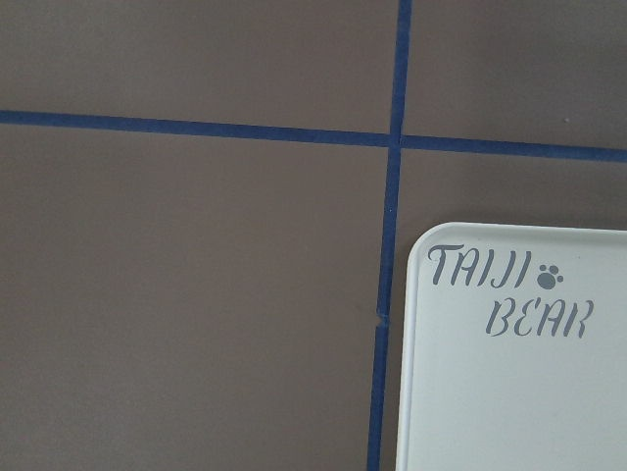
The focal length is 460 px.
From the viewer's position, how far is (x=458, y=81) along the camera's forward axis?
34.1 cm

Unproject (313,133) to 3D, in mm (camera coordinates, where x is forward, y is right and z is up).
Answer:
(342, 0, 78)

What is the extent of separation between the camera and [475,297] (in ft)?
1.14

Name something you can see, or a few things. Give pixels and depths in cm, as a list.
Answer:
- off-white bear-print plate (509,393): 35.0 cm

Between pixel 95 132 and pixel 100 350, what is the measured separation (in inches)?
6.51

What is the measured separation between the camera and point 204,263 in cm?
34.7

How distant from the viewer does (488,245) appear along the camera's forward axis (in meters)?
0.34

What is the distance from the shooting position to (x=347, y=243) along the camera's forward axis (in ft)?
1.14

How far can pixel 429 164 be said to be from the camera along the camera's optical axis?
13.54 inches

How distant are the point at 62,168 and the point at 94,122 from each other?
4.3 centimetres

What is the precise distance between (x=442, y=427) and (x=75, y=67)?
388 mm

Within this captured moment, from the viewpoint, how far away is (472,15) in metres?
0.34

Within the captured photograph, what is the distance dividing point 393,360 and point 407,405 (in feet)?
0.11

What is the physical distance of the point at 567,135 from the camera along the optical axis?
1.126 ft

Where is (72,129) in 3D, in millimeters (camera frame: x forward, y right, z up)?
(341, -181, 82)
